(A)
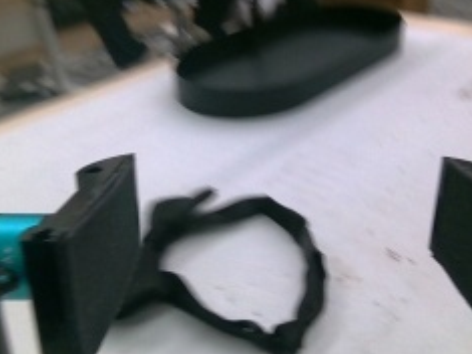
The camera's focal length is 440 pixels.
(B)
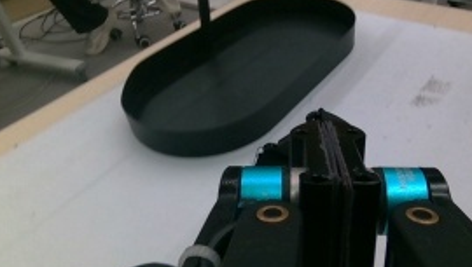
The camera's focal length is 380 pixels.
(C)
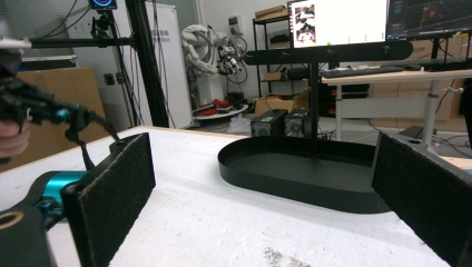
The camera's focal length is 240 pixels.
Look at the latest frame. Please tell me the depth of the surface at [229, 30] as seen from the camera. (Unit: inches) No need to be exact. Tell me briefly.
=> Looks like 141 in.
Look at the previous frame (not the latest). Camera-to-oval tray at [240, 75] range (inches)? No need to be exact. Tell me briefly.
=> Roughly 16 in.
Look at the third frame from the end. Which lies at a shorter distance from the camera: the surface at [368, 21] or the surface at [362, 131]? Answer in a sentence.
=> It looks like the surface at [362, 131] is nearer.
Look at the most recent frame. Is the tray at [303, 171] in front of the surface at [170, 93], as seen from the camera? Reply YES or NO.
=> YES
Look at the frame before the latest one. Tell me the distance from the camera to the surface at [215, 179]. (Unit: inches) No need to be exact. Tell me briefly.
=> Around 12 in.
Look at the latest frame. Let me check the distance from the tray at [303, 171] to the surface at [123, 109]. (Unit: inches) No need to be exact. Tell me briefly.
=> About 85 in apart.
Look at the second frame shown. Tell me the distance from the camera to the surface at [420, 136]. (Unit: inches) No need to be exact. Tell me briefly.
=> Around 12 in.
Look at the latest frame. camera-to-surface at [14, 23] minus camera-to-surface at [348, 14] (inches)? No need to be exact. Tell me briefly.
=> by 28 in
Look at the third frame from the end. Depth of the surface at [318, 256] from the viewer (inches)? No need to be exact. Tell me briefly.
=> Roughly 9 in.
